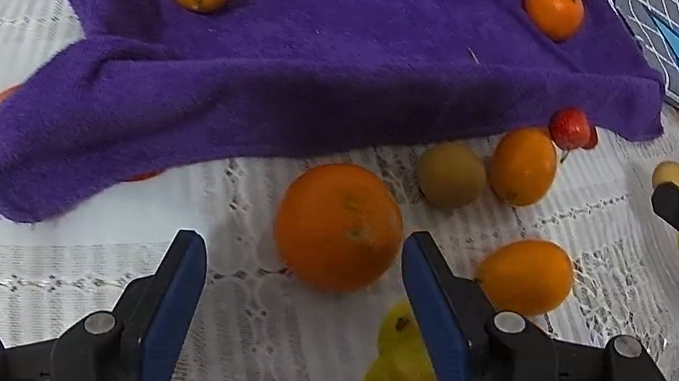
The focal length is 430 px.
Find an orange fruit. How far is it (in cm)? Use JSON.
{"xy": [523, 167], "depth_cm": 16.3}
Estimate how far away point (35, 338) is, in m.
0.11
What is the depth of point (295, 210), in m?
0.13
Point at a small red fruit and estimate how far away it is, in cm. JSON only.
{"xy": [569, 127], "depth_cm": 19.7}
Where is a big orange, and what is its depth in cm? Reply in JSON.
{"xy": [339, 226], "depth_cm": 12.2}
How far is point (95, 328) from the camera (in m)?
0.07
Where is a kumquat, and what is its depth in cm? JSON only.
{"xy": [526, 278], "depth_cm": 13.6}
